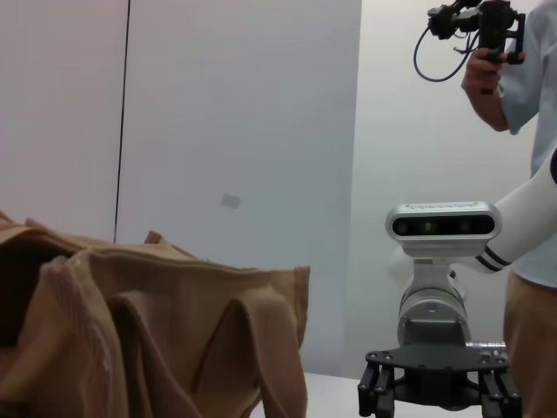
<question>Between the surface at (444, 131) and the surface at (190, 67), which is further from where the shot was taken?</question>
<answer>The surface at (444, 131).</answer>
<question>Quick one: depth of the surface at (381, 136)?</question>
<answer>188.0 cm.</answer>
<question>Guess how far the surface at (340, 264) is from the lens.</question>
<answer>89.7 cm.</answer>
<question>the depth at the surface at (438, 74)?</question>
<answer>185.3 cm.</answer>
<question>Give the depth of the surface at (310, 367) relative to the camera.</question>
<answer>89.2 cm.</answer>
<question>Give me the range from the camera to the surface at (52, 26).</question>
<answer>75.3 cm.</answer>
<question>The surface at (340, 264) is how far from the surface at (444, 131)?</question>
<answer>112.6 cm.</answer>
